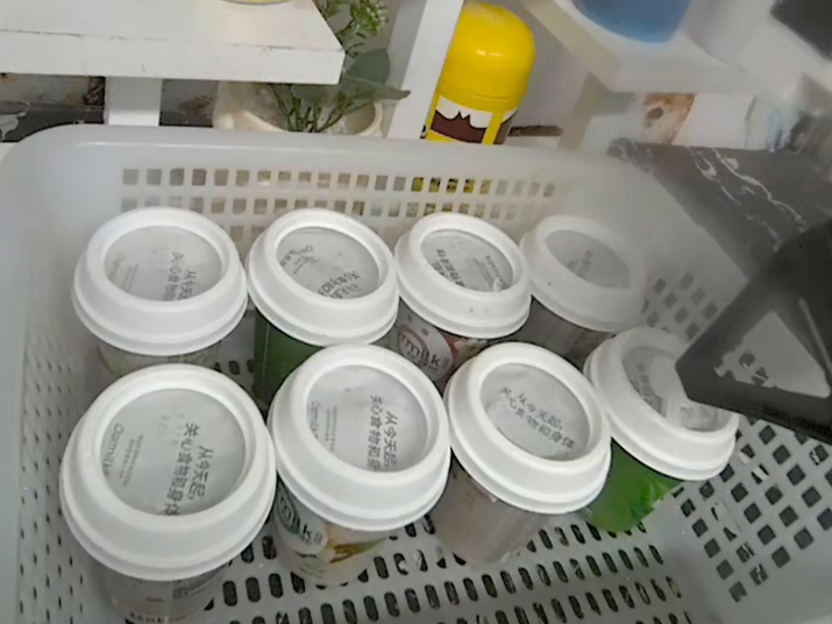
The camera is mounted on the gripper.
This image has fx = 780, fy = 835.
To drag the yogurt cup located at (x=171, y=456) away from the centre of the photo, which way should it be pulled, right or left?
left
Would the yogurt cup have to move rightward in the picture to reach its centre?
yes
